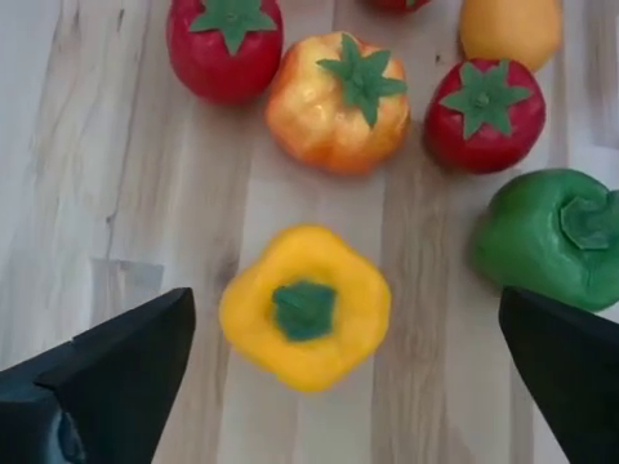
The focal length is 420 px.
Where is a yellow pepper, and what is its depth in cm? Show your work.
Position in the image: (304, 307)
Edges: (255, 363), (362, 256)
Size in pixels = sqrt((362 - 255)**2 + (363 - 256)**2) = 151 px
Actual size ~ 6.7 cm
Distance from the camera = focal length * actual size / size in pixels = 420 * 6.7 / 151 = 18.6 cm
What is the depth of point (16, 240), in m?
0.237
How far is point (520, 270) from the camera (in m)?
0.216
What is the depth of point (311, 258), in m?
0.187
